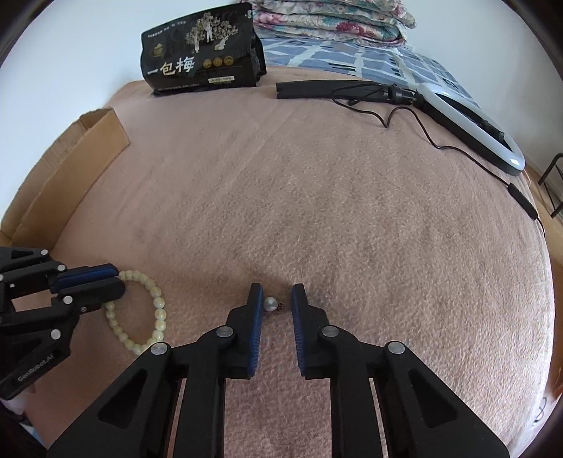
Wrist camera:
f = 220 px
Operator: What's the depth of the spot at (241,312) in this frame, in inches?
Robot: Close to 3.6 in.
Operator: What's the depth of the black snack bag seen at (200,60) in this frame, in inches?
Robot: Close to 10.0 in.
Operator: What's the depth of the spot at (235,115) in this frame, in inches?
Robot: Close to 9.2 in.
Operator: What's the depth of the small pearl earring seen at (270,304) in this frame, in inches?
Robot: Close to 4.6 in.
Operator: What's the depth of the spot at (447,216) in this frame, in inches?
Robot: Close to 5.7 in.
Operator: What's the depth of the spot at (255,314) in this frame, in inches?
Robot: Close to 3.6 in.
